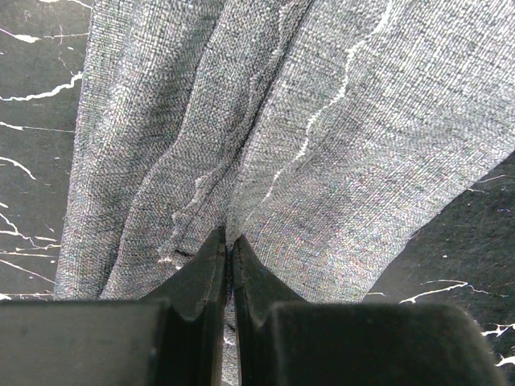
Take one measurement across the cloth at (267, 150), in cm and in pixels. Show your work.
Actual span ~ 15.4 cm
Endpoints: (75, 150), (512, 150)
Span in the image = 512 - 75 = 437 px
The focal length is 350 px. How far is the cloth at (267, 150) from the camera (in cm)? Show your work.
Depth = focal length * actual span / span in the image = 350 * 15.4 / 437 = 12.3 cm
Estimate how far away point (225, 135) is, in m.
0.125
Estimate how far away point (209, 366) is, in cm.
6.2
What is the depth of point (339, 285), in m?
0.158
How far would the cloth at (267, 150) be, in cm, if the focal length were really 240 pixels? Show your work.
Depth = focal length * actual span / span in the image = 240 * 15.4 / 437 = 8.5 cm
